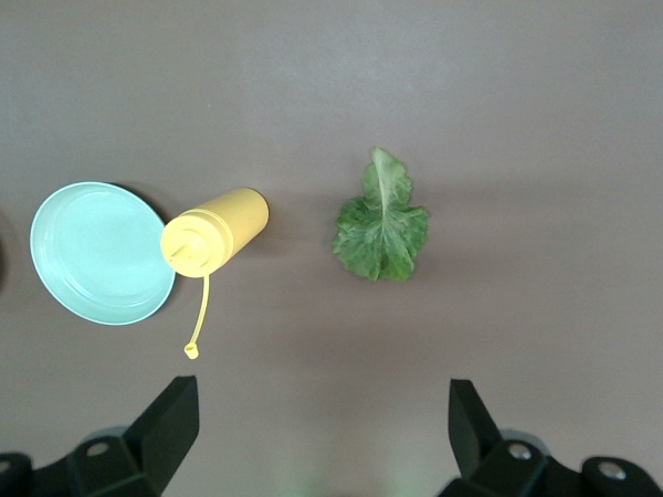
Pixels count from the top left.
Operator: Splitting the picture with one vertical line so the lettuce leaf near <381, 234> and the yellow squeeze bottle near <202, 238> land on different sides, which side gets the yellow squeeze bottle near <202, 238>: left or right?
Robot: Left.
Operator: Swinging the camera right or left: which one points it more at the yellow squeeze bottle near <202, 238>?
Robot: Left.
